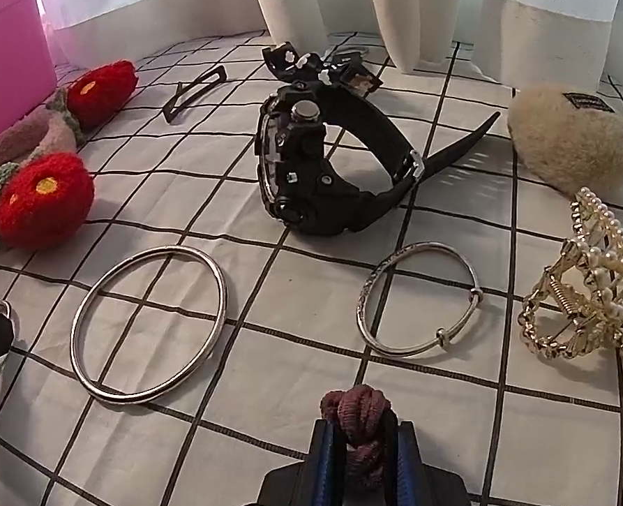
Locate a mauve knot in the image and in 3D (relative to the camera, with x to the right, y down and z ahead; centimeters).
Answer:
(355, 414), at (1.1, 4.3, 10.9)

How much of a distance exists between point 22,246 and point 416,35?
10.83 inches

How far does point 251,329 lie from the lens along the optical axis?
152 mm

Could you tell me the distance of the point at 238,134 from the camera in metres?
0.243

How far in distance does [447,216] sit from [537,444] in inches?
4.13

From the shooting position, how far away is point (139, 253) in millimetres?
184

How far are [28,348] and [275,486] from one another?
143mm

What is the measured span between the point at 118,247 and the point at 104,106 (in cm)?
15.2

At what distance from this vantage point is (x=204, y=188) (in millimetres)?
213

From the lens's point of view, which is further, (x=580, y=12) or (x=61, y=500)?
(x=580, y=12)

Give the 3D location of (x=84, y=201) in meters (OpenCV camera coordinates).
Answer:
(-0.113, -0.030, 0.193)

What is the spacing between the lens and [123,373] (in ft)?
0.479

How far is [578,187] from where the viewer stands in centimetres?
17.5

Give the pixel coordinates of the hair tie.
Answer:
(363, 477)

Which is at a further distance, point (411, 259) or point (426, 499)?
point (411, 259)

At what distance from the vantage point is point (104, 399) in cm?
13.8

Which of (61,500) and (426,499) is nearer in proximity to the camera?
(426,499)

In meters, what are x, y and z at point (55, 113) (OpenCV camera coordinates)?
(-0.188, -0.111, 0.264)

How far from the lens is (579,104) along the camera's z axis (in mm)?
174
